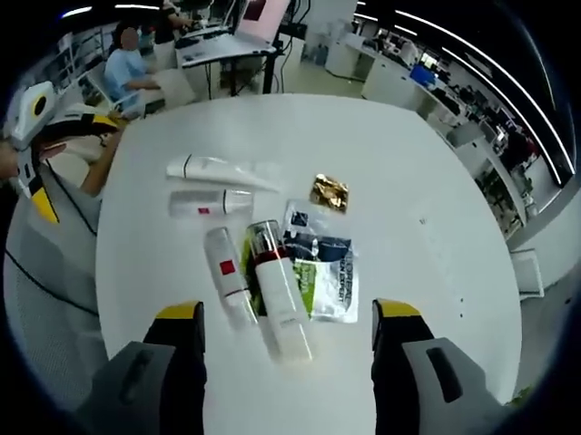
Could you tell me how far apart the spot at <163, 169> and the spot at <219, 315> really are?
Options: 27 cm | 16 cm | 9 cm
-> 27 cm
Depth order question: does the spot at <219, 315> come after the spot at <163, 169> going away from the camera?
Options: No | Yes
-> No
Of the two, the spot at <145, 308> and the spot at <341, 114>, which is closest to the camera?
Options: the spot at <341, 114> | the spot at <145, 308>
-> the spot at <145, 308>
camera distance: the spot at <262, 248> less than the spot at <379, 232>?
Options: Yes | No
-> Yes
